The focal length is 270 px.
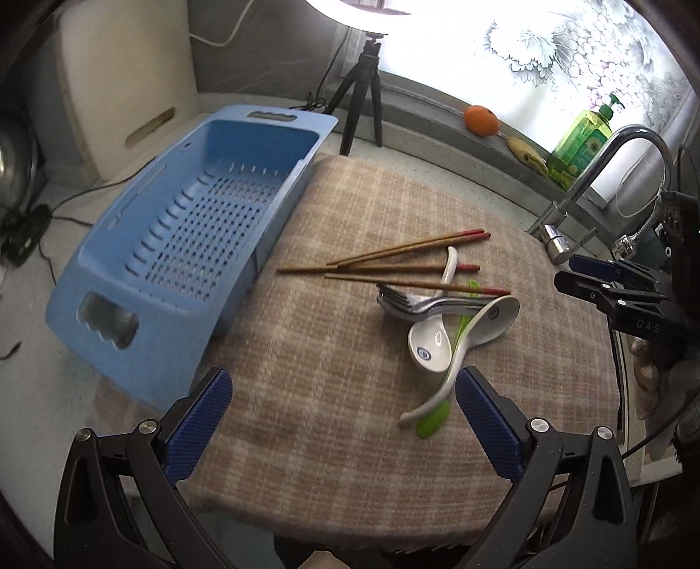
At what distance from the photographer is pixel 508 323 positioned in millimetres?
245

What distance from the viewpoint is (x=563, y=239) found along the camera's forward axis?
1.037ft

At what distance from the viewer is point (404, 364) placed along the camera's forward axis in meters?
0.215

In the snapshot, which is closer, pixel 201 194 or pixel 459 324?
pixel 459 324

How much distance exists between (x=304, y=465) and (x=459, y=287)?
20.8cm

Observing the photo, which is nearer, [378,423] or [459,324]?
[378,423]

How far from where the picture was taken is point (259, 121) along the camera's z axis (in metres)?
0.283

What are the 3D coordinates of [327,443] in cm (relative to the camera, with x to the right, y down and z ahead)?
(-1.2, 11.1, 17.4)

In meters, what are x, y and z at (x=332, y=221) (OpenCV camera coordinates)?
(-0.013, -0.072, 0.274)

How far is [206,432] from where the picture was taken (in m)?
0.082

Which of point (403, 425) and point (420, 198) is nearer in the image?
point (403, 425)

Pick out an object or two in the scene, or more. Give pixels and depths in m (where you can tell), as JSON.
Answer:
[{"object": "green soap bottle", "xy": [582, 140]}, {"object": "checked cloth", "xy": [332, 358], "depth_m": 0.206}, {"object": "empty blue slotted basket", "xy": [188, 244], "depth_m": 0.258}, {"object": "white cutting board", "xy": [127, 83]}, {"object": "green plastic spoon", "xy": [432, 417], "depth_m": 0.190}]

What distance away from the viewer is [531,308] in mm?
272

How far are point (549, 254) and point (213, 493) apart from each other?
0.510 m

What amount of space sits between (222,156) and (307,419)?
0.350 meters

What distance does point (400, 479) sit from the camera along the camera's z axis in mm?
168

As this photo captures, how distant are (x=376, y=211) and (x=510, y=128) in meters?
0.439

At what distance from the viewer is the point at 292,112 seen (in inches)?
12.18
